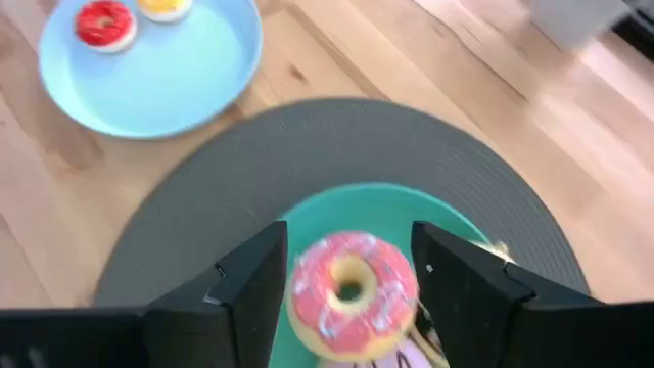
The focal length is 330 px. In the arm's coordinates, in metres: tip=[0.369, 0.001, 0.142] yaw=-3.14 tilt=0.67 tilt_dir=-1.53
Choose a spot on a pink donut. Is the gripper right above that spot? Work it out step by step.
Pink donut: pixel (352, 289)
Where the gripper would land: (346, 263)
Error right in the picture ≈ 0.004 m
Error up in the picture ≈ -0.016 m
Picture right, in the arm's axes = (cos(yaw), sin(yaw)) = (cos(-3.14), sin(-3.14)) = (-1.000, -0.002)
Picture up, in the arm's axes = (-sin(yaw), cos(yaw)) = (0.002, -1.000)
Move = error right · picture right + error up · picture up = 0.004 · (-1.000, -0.002) + (-0.016) · (0.002, -1.000) = (-0.004, 0.016) m
Goal = tip + move = (0.369, 0.001) + (-0.004, 0.016) = (0.365, 0.017) m
Length of the move = √((-0.004)² + 0.016²) = 0.016 m
Lined up (within 0.02 m)? 0.016 < 0.02, so yes
